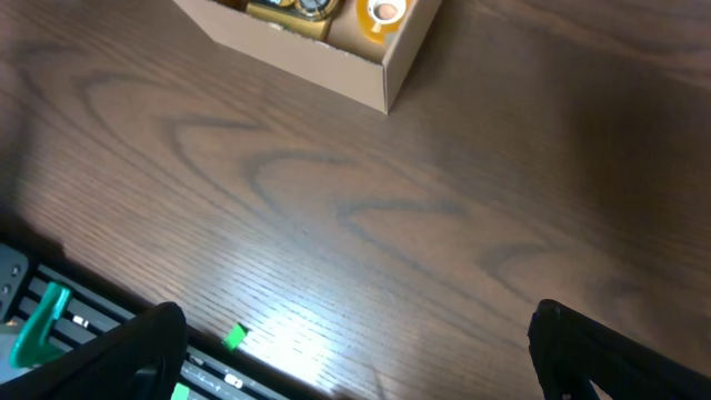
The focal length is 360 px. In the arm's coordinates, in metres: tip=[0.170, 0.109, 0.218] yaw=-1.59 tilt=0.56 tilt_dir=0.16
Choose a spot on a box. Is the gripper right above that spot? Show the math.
Box: pixel (363, 76)
Spot straight below the gripper: (380, 269)
Error right in the image ≈ -0.010 m
Error up in the image ≈ 0.145 m
Image right, in the arm's axes = (cos(yaw), sin(yaw)) = (cos(-1.59), sin(-1.59)) = (-0.019, -1.000)
Image up, in the arm's axes = (-sin(yaw), cos(yaw)) = (1.000, -0.019)
Move = error right · image right + error up · image up = -0.010 · (-0.019, -1.000) + 0.145 · (1.000, -0.019) = (0.145, 0.007) m
New position = tip + move = (0.170, 0.109) + (0.145, 0.007) = (0.315, 0.116) m
Length of the move = √(0.145² + 0.007²) = 0.145 m
Lined up (within 0.02 m)? 0.145 ≥ 0.02, so no
